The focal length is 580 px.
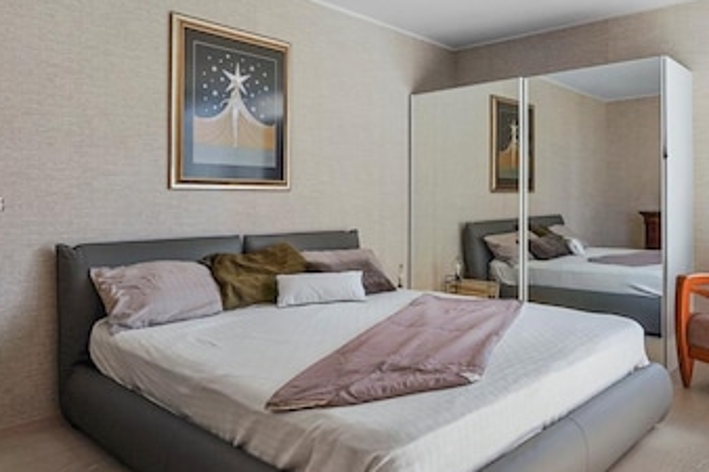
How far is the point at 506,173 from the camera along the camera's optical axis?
14.5 ft

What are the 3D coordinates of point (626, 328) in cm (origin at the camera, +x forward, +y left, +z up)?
(277, -134, -45)

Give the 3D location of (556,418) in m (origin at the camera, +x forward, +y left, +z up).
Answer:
(2.20, -0.78, -0.69)

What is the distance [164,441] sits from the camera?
7.72ft

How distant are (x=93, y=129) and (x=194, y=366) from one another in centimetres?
160

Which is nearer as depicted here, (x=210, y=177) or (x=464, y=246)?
(x=210, y=177)

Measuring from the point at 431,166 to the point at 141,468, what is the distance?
3.26m

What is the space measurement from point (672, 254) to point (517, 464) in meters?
2.48

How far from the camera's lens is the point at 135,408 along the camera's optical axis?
8.50ft

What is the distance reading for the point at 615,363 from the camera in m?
2.59

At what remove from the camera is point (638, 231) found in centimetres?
380

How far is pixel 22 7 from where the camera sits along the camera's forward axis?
3.02 metres

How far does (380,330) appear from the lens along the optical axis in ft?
9.04

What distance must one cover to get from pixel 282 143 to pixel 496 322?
206 centimetres

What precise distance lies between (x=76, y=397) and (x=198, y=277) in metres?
0.80

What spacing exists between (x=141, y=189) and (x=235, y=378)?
66.6 inches

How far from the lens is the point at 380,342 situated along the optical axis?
2538mm

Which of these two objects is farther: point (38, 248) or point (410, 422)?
point (38, 248)

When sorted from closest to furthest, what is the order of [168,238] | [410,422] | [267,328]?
[410,422], [267,328], [168,238]

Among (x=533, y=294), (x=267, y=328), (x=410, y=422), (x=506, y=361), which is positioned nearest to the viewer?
(x=410, y=422)

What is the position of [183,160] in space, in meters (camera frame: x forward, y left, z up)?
(3.63, 1.02, 0.47)

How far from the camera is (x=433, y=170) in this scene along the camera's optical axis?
4.93m

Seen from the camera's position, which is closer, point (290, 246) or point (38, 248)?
point (38, 248)
